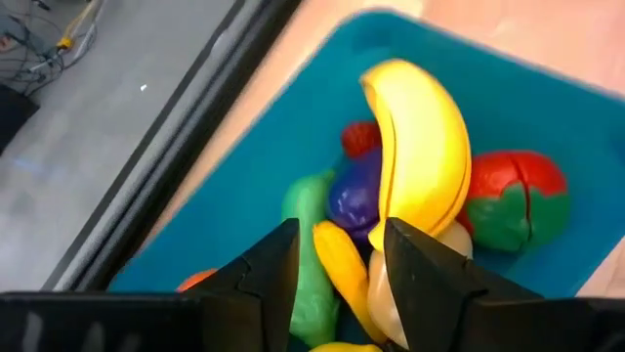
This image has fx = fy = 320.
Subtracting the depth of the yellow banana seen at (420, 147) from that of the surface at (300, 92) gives 3.2 centimeters.
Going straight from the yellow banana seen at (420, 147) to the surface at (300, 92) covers 6.4 centimeters.
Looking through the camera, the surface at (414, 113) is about 12.4 centimeters away.
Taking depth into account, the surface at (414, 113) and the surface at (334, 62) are 5.2 centimeters apart.
